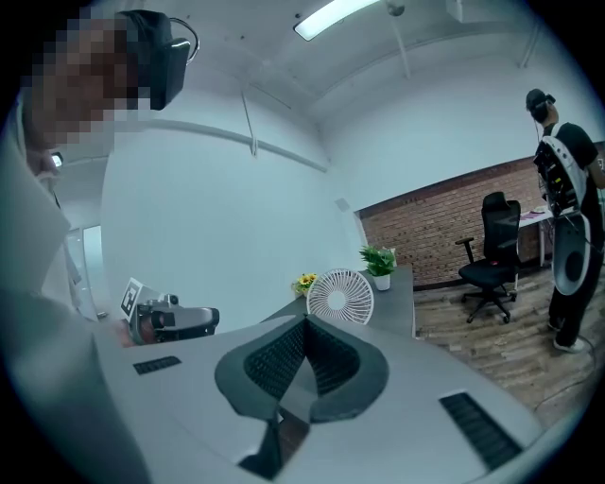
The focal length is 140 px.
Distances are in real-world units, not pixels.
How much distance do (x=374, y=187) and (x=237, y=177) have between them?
177.8 centimetres

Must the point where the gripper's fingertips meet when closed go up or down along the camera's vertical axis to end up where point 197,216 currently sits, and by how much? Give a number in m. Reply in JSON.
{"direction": "up", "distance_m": 0.220}

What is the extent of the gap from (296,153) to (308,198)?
0.558 meters

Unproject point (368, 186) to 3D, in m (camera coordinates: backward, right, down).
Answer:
(-1.897, 0.921, -0.850)

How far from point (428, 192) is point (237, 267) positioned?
7.544 ft

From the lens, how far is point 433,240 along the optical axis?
5.078 feet

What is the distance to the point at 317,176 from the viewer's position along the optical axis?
1.831 metres

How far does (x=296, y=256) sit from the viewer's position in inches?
47.58

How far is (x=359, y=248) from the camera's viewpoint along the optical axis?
6.684ft

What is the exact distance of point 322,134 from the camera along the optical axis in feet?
6.946

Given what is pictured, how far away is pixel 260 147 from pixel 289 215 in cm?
71.1

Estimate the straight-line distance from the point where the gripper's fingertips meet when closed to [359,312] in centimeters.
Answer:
20.0

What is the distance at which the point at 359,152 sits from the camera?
72.65 inches

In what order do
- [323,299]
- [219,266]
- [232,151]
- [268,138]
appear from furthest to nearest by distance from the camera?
[268,138], [232,151], [219,266], [323,299]

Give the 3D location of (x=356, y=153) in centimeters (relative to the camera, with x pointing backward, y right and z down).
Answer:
(-187.3, 78.4, -138.2)

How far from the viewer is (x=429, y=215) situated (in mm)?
1528

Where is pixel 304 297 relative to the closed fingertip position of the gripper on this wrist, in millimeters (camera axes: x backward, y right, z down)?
(-973, 7, 356)

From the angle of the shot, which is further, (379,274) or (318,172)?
(318,172)

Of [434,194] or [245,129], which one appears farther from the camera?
[434,194]

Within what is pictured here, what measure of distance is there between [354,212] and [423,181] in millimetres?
1067

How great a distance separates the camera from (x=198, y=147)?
73.1 cm

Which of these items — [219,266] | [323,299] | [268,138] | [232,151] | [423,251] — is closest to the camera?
[323,299]

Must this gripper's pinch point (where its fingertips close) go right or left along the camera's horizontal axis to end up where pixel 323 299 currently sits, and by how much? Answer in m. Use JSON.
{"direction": "right", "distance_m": 0.048}

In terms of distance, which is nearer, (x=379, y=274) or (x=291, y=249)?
(x=379, y=274)

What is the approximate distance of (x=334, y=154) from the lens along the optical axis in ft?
6.859

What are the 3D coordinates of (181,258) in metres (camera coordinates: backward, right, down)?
(-0.601, -0.633, 0.070)

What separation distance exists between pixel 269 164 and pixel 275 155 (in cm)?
17.6
